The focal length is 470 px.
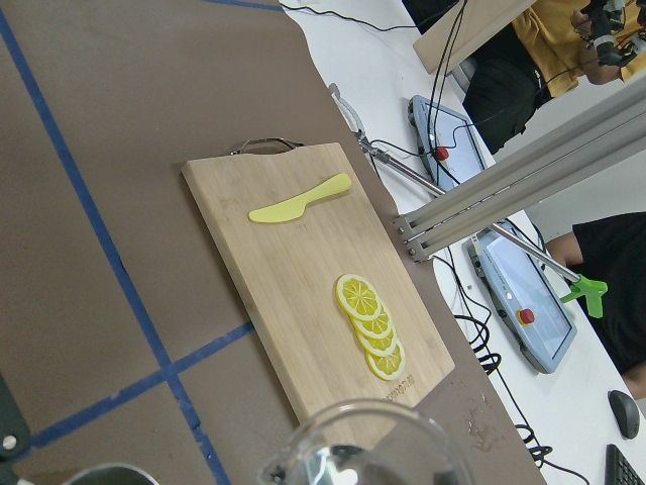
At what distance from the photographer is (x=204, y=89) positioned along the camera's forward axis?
53.3cm

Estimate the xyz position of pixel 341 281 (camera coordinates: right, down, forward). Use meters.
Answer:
(0.019, 0.045, 0.516)

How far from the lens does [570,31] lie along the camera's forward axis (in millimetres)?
1358

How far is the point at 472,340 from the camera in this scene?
744mm

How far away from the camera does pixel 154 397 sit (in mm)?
363

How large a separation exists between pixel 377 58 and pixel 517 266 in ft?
1.83

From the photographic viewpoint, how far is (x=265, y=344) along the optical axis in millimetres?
438

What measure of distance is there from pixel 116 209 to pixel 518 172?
41.8 centimetres

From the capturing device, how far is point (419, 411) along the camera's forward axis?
53.2 centimetres

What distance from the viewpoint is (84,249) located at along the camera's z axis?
0.38 m

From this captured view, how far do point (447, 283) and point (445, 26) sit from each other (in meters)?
0.67

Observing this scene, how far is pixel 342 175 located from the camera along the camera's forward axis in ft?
1.93

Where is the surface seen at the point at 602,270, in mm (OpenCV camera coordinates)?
(789, 83, 1323)

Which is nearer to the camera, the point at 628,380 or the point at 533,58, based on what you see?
the point at 628,380

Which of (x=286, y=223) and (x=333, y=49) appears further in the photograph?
(x=333, y=49)

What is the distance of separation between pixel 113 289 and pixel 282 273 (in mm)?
159

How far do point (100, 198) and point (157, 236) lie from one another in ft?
0.19

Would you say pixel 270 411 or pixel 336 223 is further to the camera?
pixel 336 223

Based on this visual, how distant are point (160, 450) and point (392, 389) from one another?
24.7 cm

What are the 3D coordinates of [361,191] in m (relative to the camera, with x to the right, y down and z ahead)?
(0.049, -0.065, 0.611)

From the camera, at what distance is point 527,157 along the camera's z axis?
0.51m

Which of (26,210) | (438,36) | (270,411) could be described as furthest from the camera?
(438,36)

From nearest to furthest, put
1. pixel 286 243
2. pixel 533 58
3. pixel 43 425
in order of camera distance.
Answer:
1. pixel 43 425
2. pixel 286 243
3. pixel 533 58
